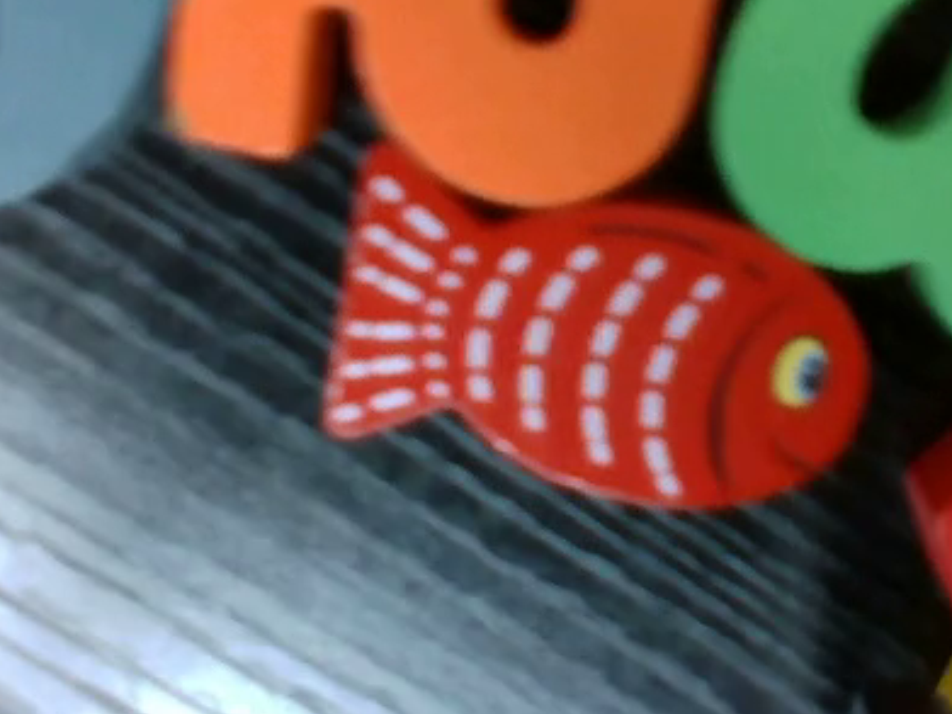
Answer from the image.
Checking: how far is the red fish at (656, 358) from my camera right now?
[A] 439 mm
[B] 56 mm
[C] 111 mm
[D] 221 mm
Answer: C
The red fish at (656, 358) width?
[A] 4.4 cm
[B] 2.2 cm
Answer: B
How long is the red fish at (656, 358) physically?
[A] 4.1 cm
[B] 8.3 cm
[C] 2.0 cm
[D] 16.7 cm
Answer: A
